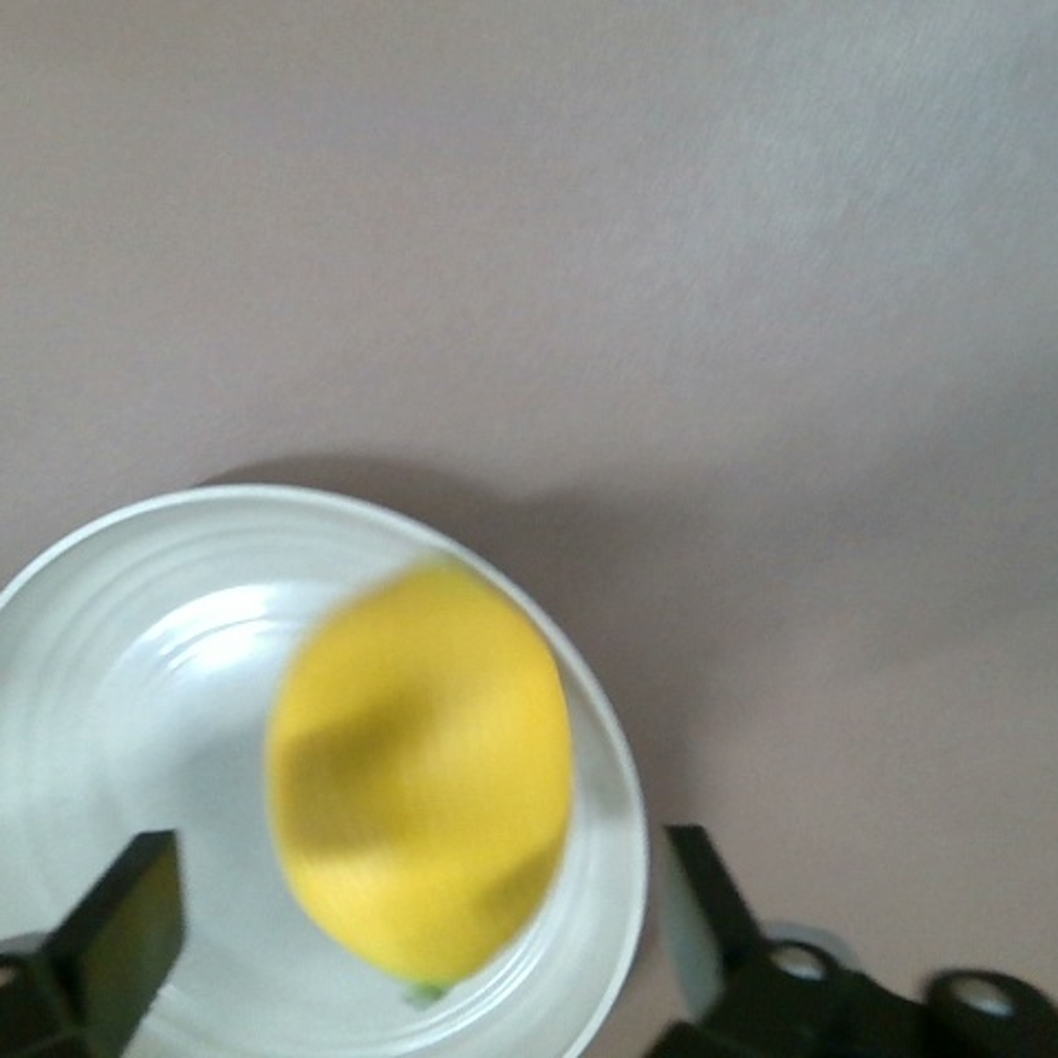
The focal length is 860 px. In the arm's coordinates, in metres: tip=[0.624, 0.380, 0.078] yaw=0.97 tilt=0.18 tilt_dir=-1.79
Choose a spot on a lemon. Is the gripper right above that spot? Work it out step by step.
Lemon: pixel (419, 748)
Spot straight below the gripper: (438, 810)
Gap right in the image ≈ -0.004 m
Gap up in the image ≈ 0.012 m
Image right, in the arm's axes = (cos(yaw), sin(yaw)) = (cos(0.97), sin(0.97)) = (0.565, 0.825)
Image up, in the arm's axes = (-sin(yaw), cos(yaw)) = (-0.825, 0.565)
Move = gap right × image right + gap up × image up = -0.004 × (0.565, 0.825) + 0.012 × (-0.825, 0.565) = (-0.012, 0.003) m
Target = tip + move = (0.624, 0.380) + (-0.012, 0.003) = (0.612, 0.383) m
Distance to move = √((-0.012)² + 0.003²) = 0.012 m
Lined up (within 0.02 m)? 0.012 < 0.02, so yes
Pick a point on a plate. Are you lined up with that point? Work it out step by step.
Plate: pixel (111, 688)
Spot straight below the gripper: (438, 810)
Gap right in the image ≈ -0.112 m
Gap up in the image ≈ -0.001 m
Image right, in the arm's axes = (cos(yaw), sin(yaw)) = (cos(0.97), sin(0.97)) = (0.565, 0.825)
Image up, in the arm's axes = (-sin(yaw), cos(yaw)) = (-0.825, 0.565)
Move = gap right × image right + gap up × image up = -0.112 × (0.565, 0.825) + (-0.001) × (-0.825, 0.565) = (-0.062, -0.093) m
Target = tip + move = (0.624, 0.380) + (-0.062, -0.093) = (0.562, 0.287) m
Distance to move = √((-0.062)² + (-0.093)²) = 0.112 m
Lined up (within 0.02 m)? 0.112 ≥ 0.02, so no
